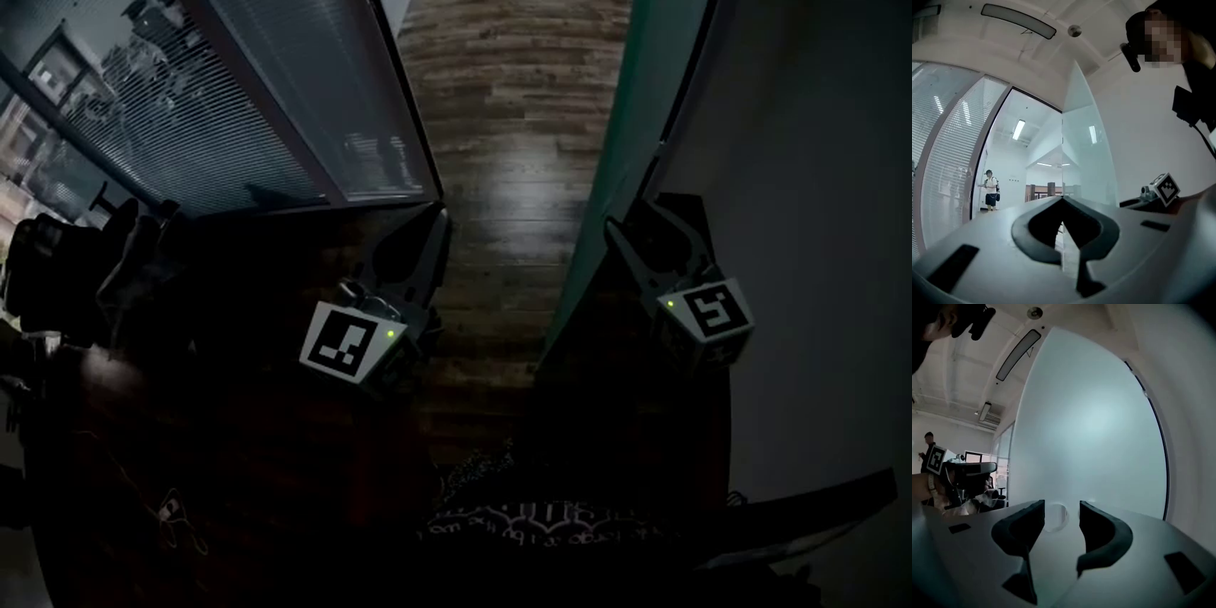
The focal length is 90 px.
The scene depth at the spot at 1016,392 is 251 centimetres.
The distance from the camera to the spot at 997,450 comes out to 275 centimetres.
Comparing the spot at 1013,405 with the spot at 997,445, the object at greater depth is the spot at 997,445.
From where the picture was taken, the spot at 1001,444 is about 255 centimetres away.
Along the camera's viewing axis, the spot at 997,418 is 318 centimetres out.
